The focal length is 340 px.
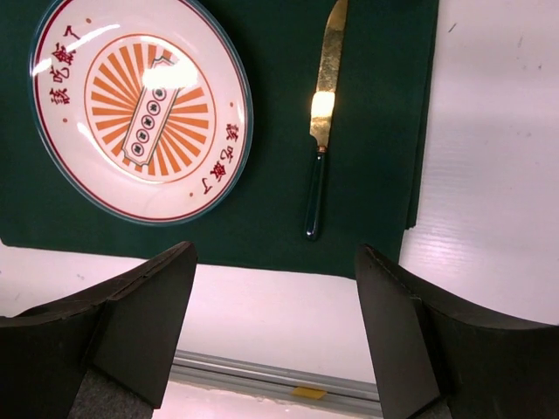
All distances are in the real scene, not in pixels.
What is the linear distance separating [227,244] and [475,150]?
0.230 meters

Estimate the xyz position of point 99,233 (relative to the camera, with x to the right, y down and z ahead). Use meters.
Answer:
(-0.198, 0.028, 0.358)

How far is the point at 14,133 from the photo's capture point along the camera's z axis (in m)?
0.332

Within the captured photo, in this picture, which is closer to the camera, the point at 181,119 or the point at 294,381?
the point at 181,119

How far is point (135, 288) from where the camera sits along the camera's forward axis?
3.70 inches

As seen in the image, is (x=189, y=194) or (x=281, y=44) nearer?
(x=281, y=44)

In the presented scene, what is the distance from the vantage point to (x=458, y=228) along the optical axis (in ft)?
0.949

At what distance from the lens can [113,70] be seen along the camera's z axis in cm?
28.7

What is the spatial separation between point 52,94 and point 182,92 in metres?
0.118

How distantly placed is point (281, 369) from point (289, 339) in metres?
0.047

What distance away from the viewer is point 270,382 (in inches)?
15.68

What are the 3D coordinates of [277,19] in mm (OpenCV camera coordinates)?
(-7, -140, 254)

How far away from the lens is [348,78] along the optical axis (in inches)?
10.22

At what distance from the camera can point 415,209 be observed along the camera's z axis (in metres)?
0.285

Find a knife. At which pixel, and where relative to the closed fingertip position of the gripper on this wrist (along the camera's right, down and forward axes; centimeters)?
[323, 105], offset (3.4, -9.9, 12.0)

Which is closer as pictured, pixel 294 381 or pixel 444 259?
pixel 444 259

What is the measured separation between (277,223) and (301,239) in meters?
0.027

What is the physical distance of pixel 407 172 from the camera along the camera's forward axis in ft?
0.900
